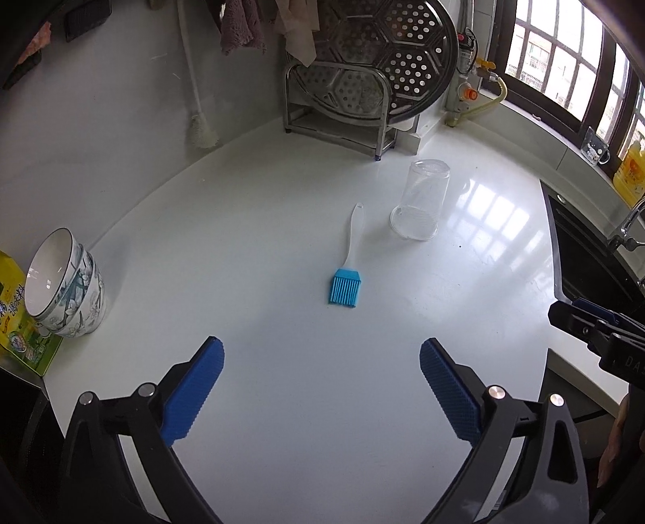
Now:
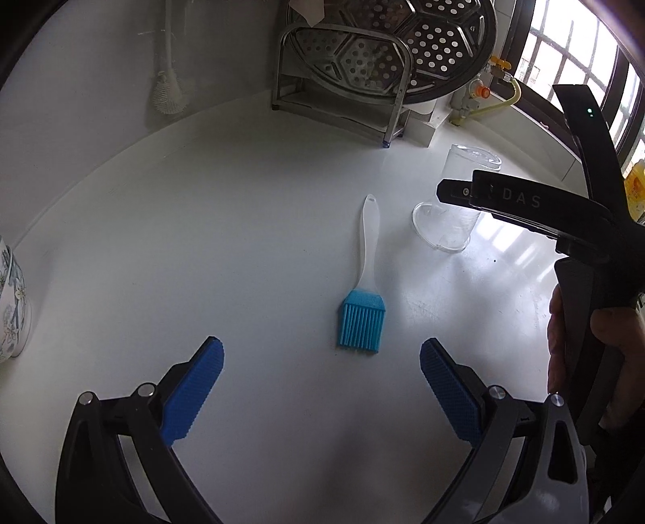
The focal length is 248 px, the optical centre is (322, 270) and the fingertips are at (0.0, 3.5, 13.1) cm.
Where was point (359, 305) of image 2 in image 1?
[343, 277]
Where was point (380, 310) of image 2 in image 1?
[357, 280]
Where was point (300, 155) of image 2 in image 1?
[308, 175]
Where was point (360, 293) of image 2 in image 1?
[344, 270]
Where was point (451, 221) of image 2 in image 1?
[420, 217]
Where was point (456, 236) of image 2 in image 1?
[425, 228]
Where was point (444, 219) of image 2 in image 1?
[415, 216]
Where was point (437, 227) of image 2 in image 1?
[409, 222]
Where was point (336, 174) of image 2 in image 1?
[335, 188]
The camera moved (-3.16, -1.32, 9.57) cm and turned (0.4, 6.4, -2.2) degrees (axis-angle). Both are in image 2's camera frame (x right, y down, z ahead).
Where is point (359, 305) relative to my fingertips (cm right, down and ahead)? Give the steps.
In image 1: (343, 277)
Lens distortion: small
Without the rotation = (343, 277) rotated by (-0.4, -6.4, 2.2) degrees = (315, 279)
Shift in x = 315 - 359 = -44 px
Pixels from centre = 315 - 322 = -7 px
Depth = (focal length * move right - pixels from centre * move ahead) / shift = (248 * (-3.16) - (-7) * 9.57) / (-44) = (-783.68 - (-66.99)) / (-44) = -716.69 / (-44) = 16.3 cm
Right of the camera = (x - centre x) * depth / focal length = (359 - 322) * 16.3 / 248 = 2.4 cm
Down from the camera = (y - centre y) * depth / focal length = (305 - 270) * 16.3 / 248 = 2.3 cm
From the fingertips = (right, down, depth) - fingertips = (2.4, 2.3, 16.3) - (0.0, 3.5, 13.1) = (2.4, -1.2, 3.2) cm
Between the fingers? no
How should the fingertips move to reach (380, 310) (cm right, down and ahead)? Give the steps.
In image 1: (357, 280)
Lens distortion: small
Without the rotation = (357, 280) rotated by (-0.4, -6.4, 2.2) degrees = (329, 282)
Shift in x = 329 - 380 = -51 px
Pixels from centre = 329 - 322 = 7 px
Depth = (focal length * move right - pixels from centre * move ahead) / shift = (248 * (-3.16) - 7 * 9.57) / (-51) = (-783.68 - 66.99) / (-51) = -850.67 / (-51) = 16.7 cm
Right of the camera ≈ 4.1 cm
Down from the camera ≈ 2.8 cm
From the fingertips = (right, down, depth) - fingertips = (4.1, 2.8, 16.7) - (0.0, 3.5, 13.1) = (4.1, -0.7, 3.6) cm
Between the fingers? no
